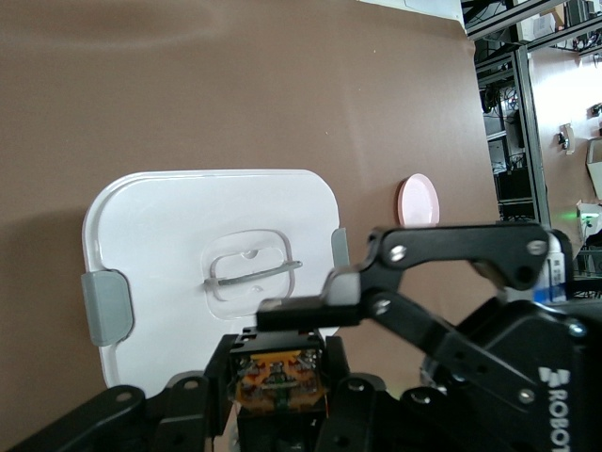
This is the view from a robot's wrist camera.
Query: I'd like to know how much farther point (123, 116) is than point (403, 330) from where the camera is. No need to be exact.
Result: 0.34 metres
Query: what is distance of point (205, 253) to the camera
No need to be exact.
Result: 0.39 metres
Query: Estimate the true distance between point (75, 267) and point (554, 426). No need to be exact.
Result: 0.48 metres
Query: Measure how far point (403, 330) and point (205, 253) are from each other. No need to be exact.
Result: 0.29 metres
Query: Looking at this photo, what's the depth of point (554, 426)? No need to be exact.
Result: 0.12 metres
